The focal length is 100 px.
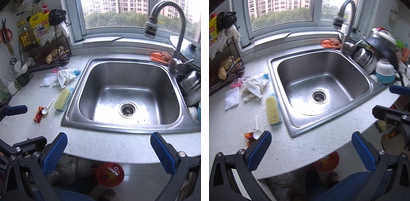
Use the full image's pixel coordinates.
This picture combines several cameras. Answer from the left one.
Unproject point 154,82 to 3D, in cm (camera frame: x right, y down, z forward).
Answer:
(29.8, -10.5, 48.7)

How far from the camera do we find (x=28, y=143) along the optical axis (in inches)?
3.78

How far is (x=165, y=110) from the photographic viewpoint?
402 mm

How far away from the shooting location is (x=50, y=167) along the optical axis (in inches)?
2.58

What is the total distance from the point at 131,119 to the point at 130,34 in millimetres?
505

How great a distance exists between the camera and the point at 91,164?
32.11 inches

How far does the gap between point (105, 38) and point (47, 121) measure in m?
0.534

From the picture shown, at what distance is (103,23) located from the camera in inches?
19.84

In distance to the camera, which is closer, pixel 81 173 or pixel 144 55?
pixel 144 55

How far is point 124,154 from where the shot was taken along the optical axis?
0.220m

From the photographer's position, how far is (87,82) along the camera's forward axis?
431mm

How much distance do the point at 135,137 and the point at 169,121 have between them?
212mm

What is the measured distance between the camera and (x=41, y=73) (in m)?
0.542

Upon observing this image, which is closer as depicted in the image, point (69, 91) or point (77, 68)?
point (69, 91)

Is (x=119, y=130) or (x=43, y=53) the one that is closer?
(x=119, y=130)

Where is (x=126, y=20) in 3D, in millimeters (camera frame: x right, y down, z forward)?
(146, -512, 459)

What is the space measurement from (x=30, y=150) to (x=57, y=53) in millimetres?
545

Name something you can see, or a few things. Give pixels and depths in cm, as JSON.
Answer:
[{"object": "pink wrapper", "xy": [56, 69], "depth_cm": 48.7}, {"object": "steel sink", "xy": [69, 123], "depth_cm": 29.6}, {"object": "folded white napkin", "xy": [48, 79], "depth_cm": 46.4}, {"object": "red snack wrapper", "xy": [38, 115], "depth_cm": 33.5}, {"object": "white plastic spoon", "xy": [46, 109], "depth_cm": 34.4}, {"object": "yellow brush", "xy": [63, 100], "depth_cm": 33.3}]
